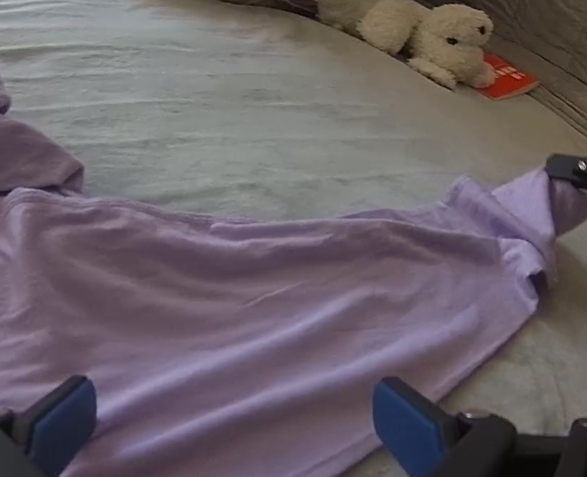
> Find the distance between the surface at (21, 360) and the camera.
Roughly 16.1 cm from the viewpoint.
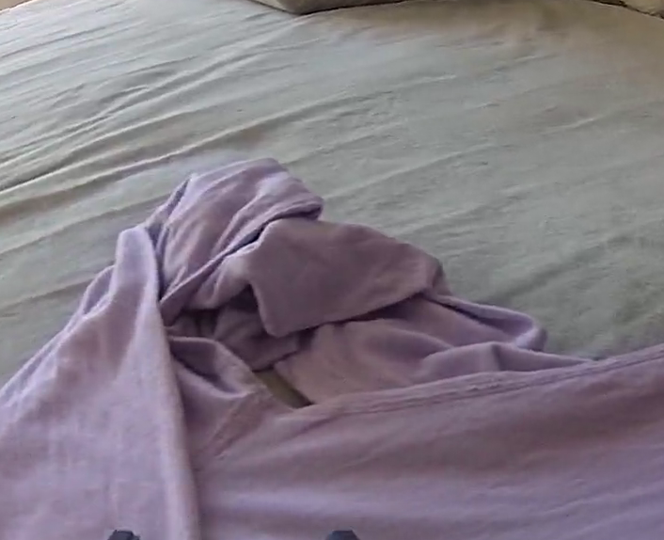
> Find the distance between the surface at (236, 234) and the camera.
Roughly 26.9 cm from the viewpoint.
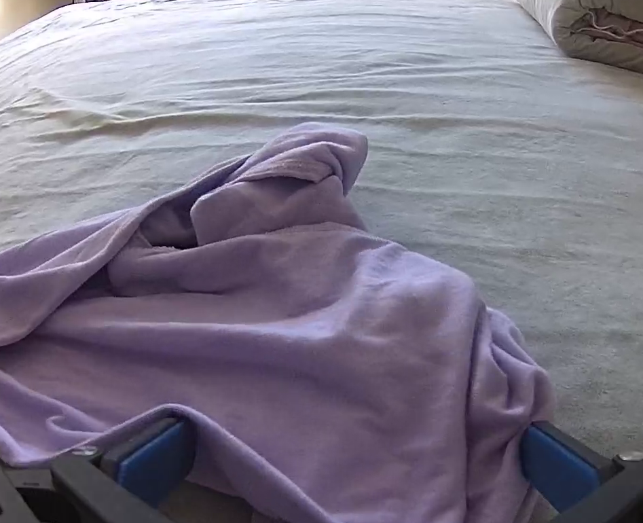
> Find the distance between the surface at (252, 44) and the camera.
Roughly 66.4 cm from the viewpoint.
